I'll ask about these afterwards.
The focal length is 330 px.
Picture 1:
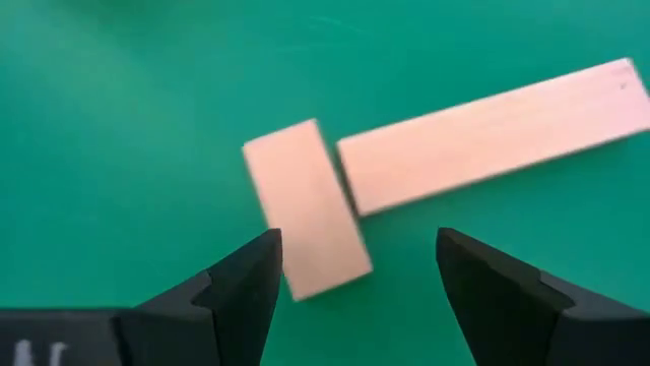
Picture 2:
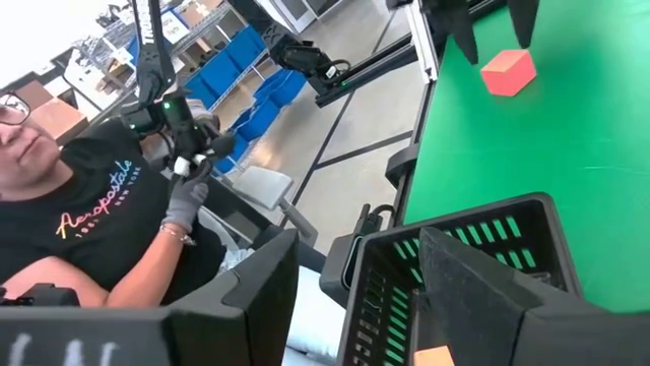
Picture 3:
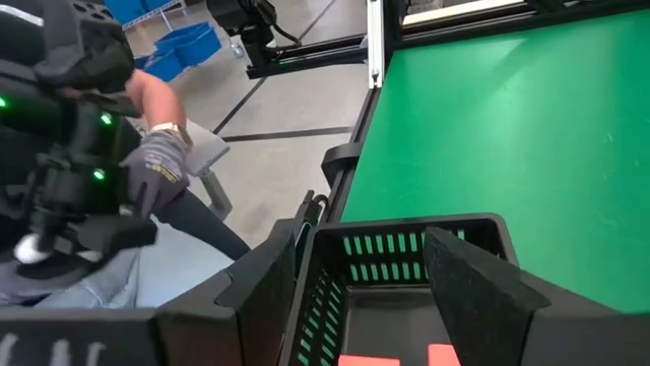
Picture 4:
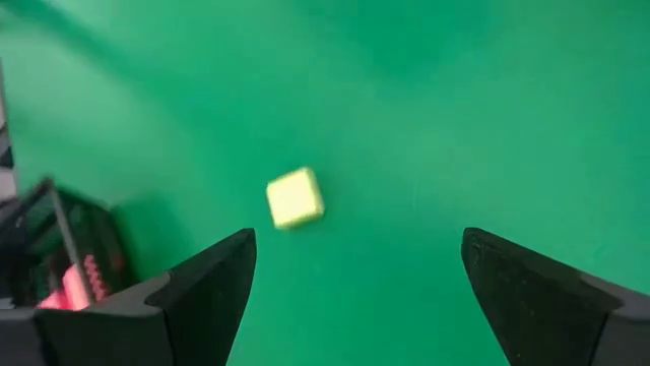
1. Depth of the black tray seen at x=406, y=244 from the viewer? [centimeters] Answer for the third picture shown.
That's 20.8 cm.
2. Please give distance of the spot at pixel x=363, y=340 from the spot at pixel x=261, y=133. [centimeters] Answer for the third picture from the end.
About 292.9 cm.
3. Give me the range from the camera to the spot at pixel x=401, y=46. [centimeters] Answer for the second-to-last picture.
I'd say 50.9 cm.
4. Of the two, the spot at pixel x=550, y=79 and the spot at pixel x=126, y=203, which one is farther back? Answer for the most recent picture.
The spot at pixel x=126, y=203 is more distant.
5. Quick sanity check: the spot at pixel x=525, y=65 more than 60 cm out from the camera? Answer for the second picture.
no
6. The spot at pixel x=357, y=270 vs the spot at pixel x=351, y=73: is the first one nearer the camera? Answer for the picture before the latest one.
yes
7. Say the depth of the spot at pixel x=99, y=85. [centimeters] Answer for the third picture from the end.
About 234.7 cm from the camera.
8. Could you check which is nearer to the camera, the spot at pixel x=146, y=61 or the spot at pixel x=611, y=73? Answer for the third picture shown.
The spot at pixel x=611, y=73 sits closer.
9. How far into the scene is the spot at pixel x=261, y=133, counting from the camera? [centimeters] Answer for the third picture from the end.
299.7 cm, roughly.
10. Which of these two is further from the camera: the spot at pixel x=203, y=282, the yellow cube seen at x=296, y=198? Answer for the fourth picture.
The yellow cube seen at x=296, y=198 is further.
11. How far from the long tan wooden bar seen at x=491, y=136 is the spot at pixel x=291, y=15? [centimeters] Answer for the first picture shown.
Best guess: 9.6 cm.
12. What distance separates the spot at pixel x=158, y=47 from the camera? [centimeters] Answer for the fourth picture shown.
Estimated at 31.0 cm.
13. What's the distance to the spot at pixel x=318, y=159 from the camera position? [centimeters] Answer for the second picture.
The camera is 241.8 cm from the spot at pixel x=318, y=159.
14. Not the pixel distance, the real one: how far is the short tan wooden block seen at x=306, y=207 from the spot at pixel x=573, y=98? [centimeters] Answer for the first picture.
Roughly 10.0 cm in a straight line.
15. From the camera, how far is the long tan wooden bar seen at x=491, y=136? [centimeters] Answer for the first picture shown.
The long tan wooden bar seen at x=491, y=136 sits about 11.2 cm away.
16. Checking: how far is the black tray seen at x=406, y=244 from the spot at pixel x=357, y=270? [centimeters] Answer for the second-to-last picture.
Around 4.0 cm.
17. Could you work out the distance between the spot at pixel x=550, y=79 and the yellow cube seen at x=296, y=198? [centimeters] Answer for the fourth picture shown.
They're about 16.6 cm apart.
